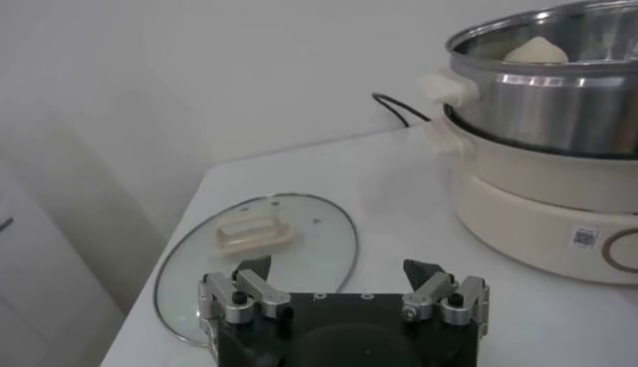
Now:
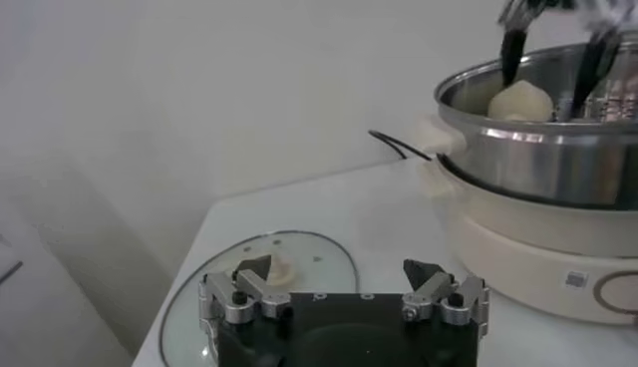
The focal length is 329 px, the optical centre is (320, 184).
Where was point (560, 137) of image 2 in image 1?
[582, 79]
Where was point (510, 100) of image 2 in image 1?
[526, 54]
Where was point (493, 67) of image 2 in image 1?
[509, 23]
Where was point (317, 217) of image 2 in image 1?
[317, 182]
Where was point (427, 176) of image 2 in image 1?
[434, 133]
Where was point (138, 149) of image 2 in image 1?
[134, 108]
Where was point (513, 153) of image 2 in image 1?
[529, 99]
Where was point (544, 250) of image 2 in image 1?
[553, 207]
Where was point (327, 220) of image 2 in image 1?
[327, 185]
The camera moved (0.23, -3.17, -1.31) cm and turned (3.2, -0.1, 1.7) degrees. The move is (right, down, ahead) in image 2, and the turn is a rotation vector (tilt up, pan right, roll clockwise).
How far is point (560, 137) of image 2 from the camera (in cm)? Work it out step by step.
In image 1: (582, 79)
Lens distortion: small
Corrected for the turn = (582, 79) rotated by (-3.2, 0.1, -1.7) degrees = (576, 91)
Disparity in y = 91 - 137 = -46 px
Pixels from centre = 91 - 184 = -93 px
Depth = (focal length × move down - pixels from centre × move ahead) / disparity = (329 × (-3.17) - (-93) × (-1.31)) / (-46) = (-1042.93 - 121.83) / (-46) = -1164.76 / (-46) = 25.3 cm
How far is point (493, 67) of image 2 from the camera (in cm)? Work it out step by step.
In image 1: (509, 23)
Lens distortion: small
Corrected for the turn = (509, 23) rotated by (-3.2, 0.1, -1.7) degrees = (500, 40)
Disparity in y = 40 - 67 = -27 px
Pixels from centre = 40 - 184 = -144 px
Depth = (focal length × move down - pixels from centre × move ahead) / disparity = (329 × (-3.17) - (-144) × (-1.31)) / (-27) = (-1042.93 - 188.64) / (-27) = -1231.57 / (-27) = 45.6 cm
